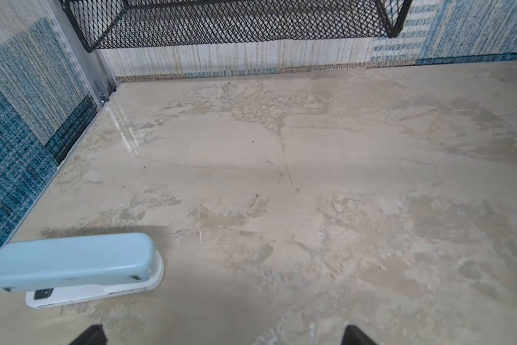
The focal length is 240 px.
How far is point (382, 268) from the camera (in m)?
0.178
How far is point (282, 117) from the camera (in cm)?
30.1
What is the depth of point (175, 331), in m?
0.169
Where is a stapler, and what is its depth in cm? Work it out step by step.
Location: (83, 268)
Edges: (72, 237), (78, 302)
Span in pixels = sqrt((78 - 72)**2 + (302 - 237)**2) = 65 px
Actual span ~ 4.6 cm
Depth = focal length * actual span / span in pixels = 240 * 4.6 / 65 = 17.0 cm
